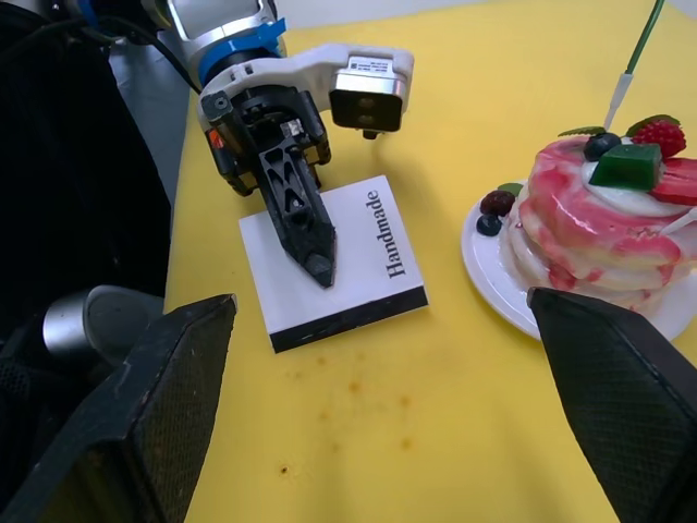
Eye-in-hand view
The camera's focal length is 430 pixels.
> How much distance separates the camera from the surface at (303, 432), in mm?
Around 187mm.
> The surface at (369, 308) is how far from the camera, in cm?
That's 21cm.
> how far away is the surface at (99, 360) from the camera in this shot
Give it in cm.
Roughly 35cm.
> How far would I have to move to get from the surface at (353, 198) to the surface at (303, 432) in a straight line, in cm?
12cm
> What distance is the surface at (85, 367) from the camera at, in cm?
Maybe 35cm.
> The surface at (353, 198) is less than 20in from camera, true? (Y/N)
Y
